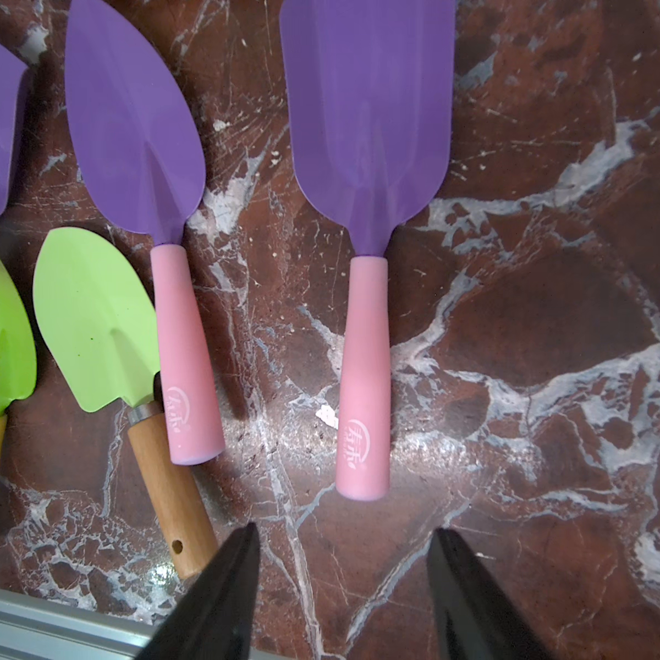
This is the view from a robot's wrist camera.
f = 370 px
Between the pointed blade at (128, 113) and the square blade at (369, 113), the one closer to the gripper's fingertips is the square blade.
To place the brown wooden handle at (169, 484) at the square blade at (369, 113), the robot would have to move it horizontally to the right in the image.
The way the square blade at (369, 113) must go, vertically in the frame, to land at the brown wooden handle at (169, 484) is down.
